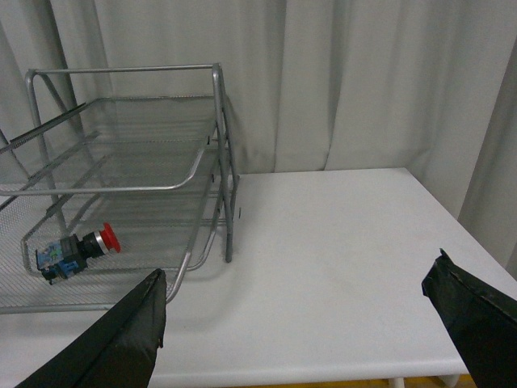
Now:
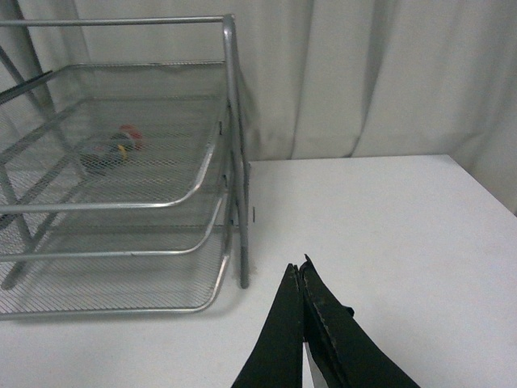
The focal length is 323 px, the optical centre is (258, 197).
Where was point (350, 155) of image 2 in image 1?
[323, 169]
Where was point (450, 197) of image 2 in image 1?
[399, 199]
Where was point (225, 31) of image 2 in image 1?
[214, 75]
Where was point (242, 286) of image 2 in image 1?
[227, 261]
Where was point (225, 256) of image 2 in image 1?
[212, 231]
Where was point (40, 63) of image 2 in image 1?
[76, 98]
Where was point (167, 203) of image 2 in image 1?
[171, 185]
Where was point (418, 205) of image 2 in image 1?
[372, 205]
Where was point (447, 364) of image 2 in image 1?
[372, 308]
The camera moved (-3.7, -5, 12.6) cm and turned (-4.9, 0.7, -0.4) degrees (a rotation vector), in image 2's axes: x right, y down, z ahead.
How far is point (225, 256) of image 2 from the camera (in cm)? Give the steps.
Same point in image 1: (212, 231)
Lens distortion: small
Without the rotation = (212, 231) rotated by (4.9, -0.7, 0.4) degrees = (208, 203)
Disparity in y = 203 − 256 = -53 px
Pixels from centre = 203 − 197 = 6 px
Depth = (focal length × move down − pixels from centre × move ahead) ÷ disparity = (323 × (-5) − 6 × 12.6) ÷ (-53) = (-1615 − 75.6) ÷ (-53) = -1690.6 ÷ (-53) = 31.9 cm
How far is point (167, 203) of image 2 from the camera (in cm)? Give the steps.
Same point in image 1: (171, 185)
Lens distortion: small
Without the rotation = (171, 185) rotated by (4.9, -0.7, 0.4) degrees = (166, 156)
Disparity in y = 156 − 203 = -47 px
Pixels from centre = 156 − 197 = -41 px
Depth = (focal length × move down − pixels from centre × move ahead) ÷ disparity = (323 × (-5) − (-41) × 12.6) ÷ (-47) = (-1615 − (-516.6)) ÷ (-47) = -1098.4 ÷ (-47) = 23.4 cm
